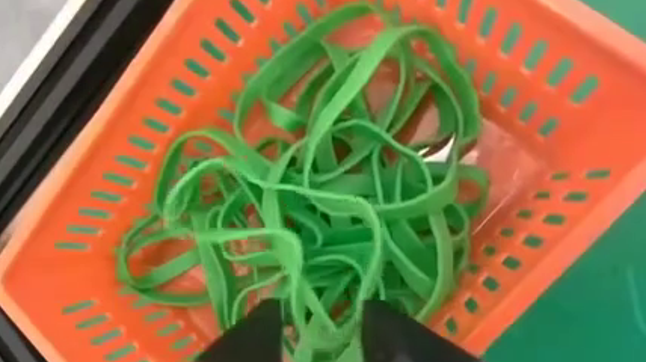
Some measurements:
### Tell me how far the end effector's fingertips are from the orange basket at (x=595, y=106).
81 mm.

